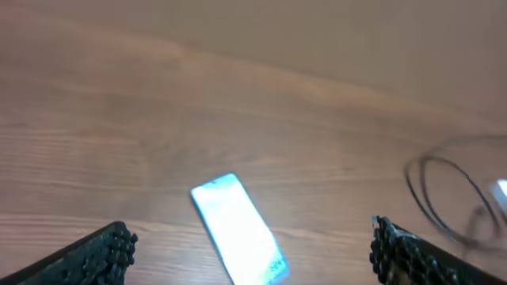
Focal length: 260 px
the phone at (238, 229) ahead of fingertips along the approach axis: 20.1 centimetres.
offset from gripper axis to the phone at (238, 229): 2.2 centimetres to the left, then 19.8 centimetres down.
